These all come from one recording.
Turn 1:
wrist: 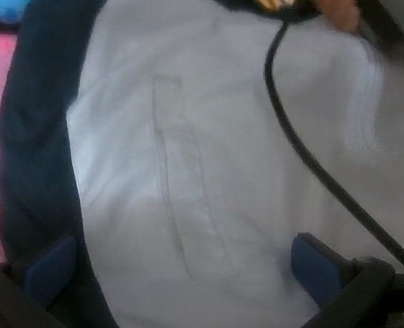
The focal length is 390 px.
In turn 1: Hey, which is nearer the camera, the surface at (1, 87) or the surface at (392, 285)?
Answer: surface at (392, 285)
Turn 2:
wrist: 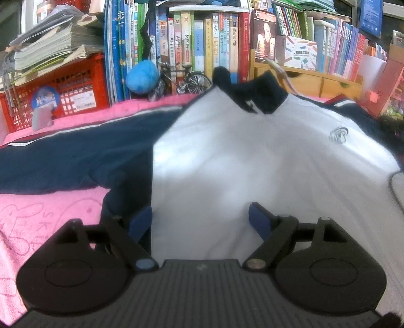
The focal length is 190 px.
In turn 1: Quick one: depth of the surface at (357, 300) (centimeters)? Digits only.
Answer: 7.7
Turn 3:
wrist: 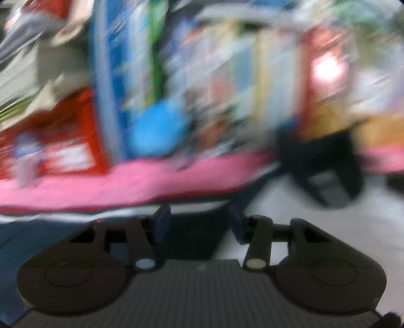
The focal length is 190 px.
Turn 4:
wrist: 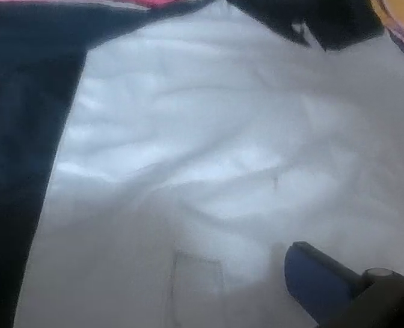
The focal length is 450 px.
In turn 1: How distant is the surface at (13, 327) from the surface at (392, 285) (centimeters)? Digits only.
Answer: 8.8
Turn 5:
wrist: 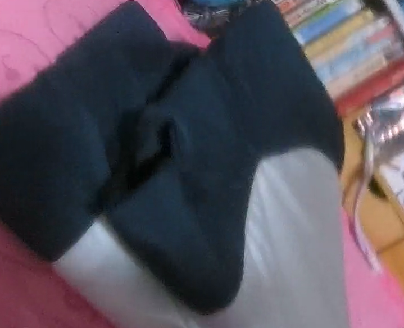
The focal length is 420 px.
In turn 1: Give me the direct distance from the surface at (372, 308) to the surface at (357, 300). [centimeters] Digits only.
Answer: 0.4
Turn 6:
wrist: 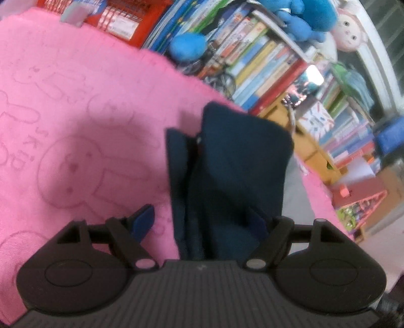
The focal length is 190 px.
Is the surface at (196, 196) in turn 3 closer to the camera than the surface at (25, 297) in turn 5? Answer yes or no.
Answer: no
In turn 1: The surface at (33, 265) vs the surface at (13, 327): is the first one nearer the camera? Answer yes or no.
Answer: no
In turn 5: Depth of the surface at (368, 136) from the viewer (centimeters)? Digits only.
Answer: 59.0
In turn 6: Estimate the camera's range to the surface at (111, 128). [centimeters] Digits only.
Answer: 18.3
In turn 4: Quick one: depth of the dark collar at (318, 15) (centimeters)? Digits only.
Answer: 45.2
